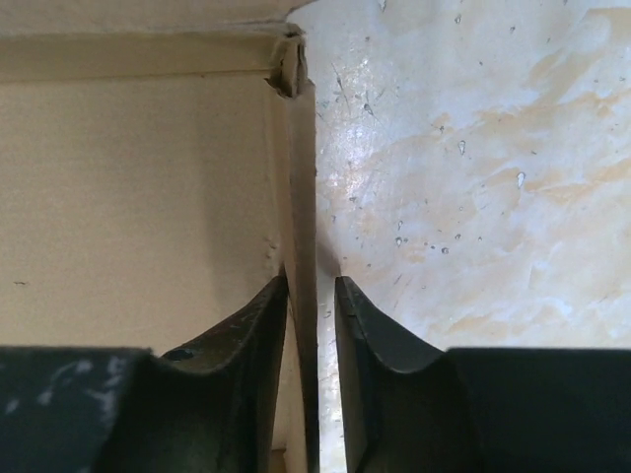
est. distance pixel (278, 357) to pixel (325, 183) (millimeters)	62
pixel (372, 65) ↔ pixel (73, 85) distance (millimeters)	89
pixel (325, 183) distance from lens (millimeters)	136
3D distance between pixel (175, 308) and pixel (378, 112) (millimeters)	104
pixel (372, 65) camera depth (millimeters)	121
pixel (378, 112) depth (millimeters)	128
